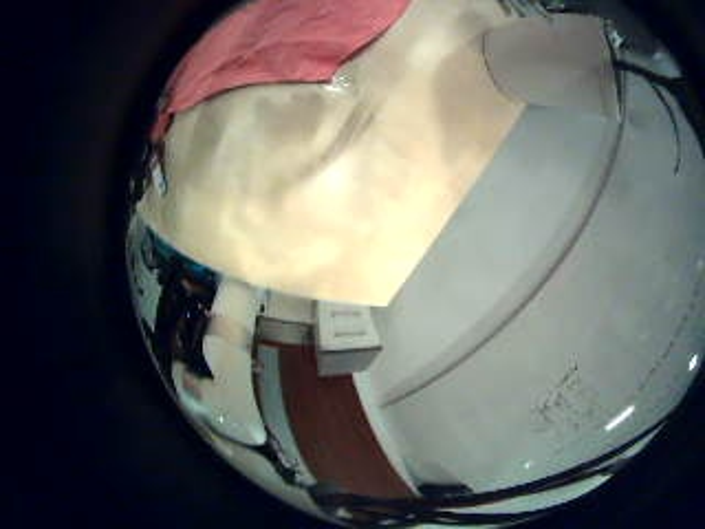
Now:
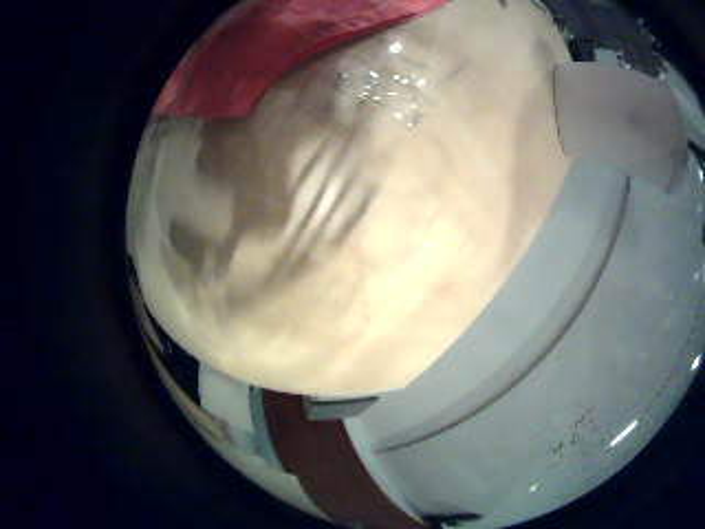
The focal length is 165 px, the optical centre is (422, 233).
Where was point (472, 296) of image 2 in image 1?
[426, 209]
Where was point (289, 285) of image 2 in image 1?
[300, 180]
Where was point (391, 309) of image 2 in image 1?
[358, 204]
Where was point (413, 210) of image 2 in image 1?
[363, 137]
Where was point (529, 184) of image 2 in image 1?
[462, 121]
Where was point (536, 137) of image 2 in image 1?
[463, 87]
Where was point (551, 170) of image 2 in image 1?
[492, 112]
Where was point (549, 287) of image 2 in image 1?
[533, 237]
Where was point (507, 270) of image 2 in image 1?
[459, 194]
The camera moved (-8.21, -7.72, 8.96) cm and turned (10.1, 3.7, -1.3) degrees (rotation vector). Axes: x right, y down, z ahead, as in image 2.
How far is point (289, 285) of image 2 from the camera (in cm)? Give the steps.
Same point in image 1: (300, 180)
Lens distortion: too large to triangulate
Depth by eye ~ 9.1 cm
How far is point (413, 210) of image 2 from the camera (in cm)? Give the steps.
Same point in image 1: (363, 137)
Lens distortion: too large to triangulate
Depth by eye ~ 11.7 cm
